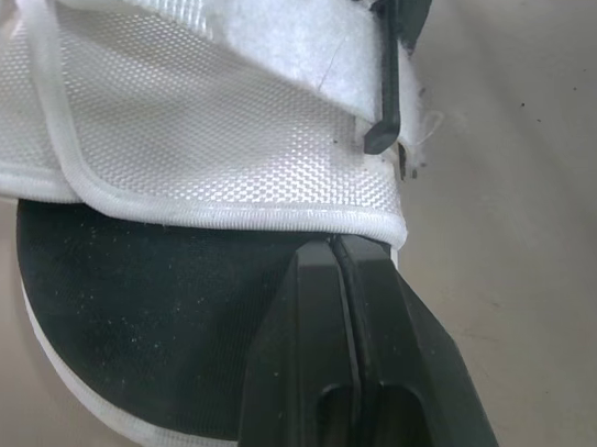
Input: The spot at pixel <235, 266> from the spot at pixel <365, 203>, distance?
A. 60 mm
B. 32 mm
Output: B
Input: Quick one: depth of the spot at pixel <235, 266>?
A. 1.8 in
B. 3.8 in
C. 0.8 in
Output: B
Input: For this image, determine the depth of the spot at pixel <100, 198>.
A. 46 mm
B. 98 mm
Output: B
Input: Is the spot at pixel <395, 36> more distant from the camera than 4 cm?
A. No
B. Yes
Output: B
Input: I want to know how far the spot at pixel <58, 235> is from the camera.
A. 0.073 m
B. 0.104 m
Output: B
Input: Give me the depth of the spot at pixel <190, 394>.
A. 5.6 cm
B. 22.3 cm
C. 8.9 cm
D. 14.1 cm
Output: C
